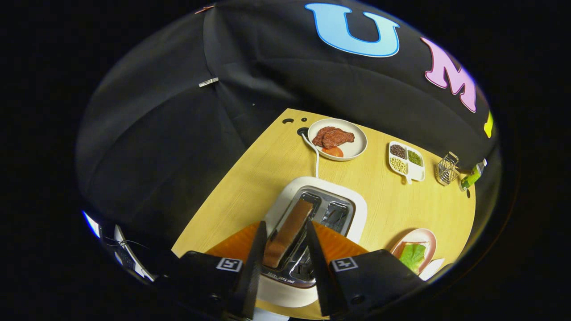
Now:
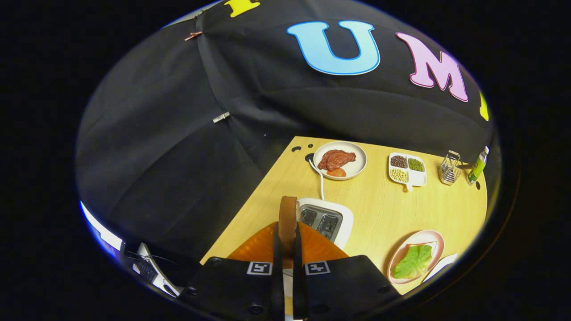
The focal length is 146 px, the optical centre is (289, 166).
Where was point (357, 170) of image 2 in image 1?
[356, 152]
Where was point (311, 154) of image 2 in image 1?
[305, 128]
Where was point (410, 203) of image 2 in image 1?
[407, 196]
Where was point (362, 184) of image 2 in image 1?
[360, 168]
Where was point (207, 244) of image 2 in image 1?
[181, 223]
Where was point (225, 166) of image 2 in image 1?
[206, 135]
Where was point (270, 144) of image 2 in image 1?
[257, 114]
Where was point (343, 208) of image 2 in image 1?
[357, 194]
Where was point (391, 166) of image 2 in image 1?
[390, 155]
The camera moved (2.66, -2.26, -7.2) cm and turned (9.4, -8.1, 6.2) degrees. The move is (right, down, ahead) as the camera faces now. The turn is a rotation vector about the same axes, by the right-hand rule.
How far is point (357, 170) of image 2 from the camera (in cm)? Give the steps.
In image 1: (356, 152)
Lens distortion: too large to triangulate
Depth ~ 46.9 cm
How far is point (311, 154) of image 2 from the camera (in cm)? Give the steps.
In image 1: (305, 128)
Lens distortion: too large to triangulate
Depth ~ 59.7 cm
